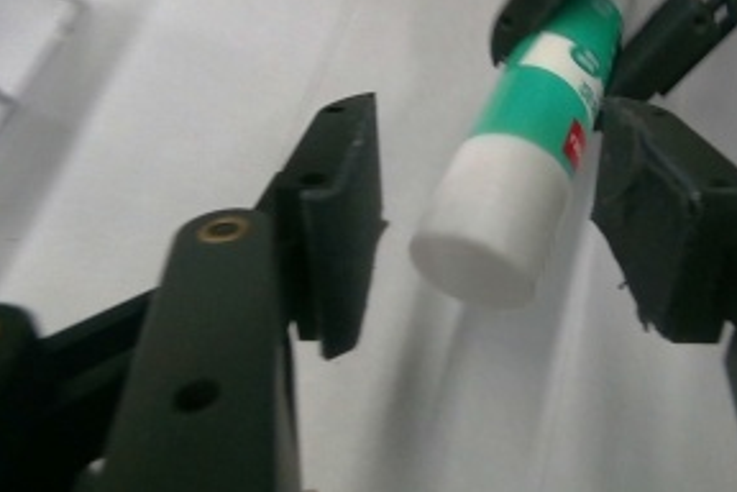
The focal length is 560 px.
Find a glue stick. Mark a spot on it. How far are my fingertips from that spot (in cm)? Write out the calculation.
Where the fingertips would meet: pixel (477, 170), depth ≈ 10.8 cm
Glue stick: pixel (484, 234), depth ≈ 9.8 cm
Ahead = object depth − fingertip depth = 9.8 − 10.8 = -1.0 cm
Right of the fingertips ≈ 0.1 cm
Down from the fingertips ≈ 1.2 cm
Distance = √(ahead² + right² + down²) = √((-1.0)² + 0.1² + 1.2²) = 1.6 cm
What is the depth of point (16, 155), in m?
0.157
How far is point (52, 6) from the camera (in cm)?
17.4
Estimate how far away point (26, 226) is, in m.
0.150
